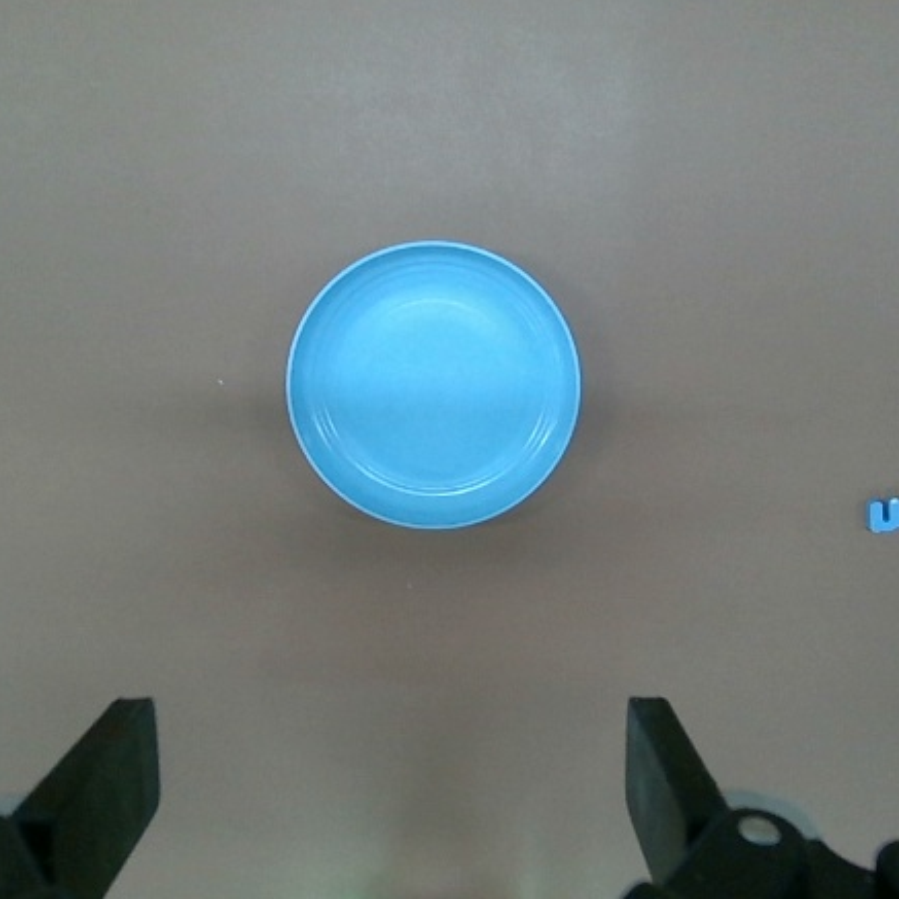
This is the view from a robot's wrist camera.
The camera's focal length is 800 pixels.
How do I get my jaws over to the blue plate at (435, 383)? Need all three directions. Report lengths in cm.
right 0.3 cm; up 4.9 cm; forward 39.8 cm

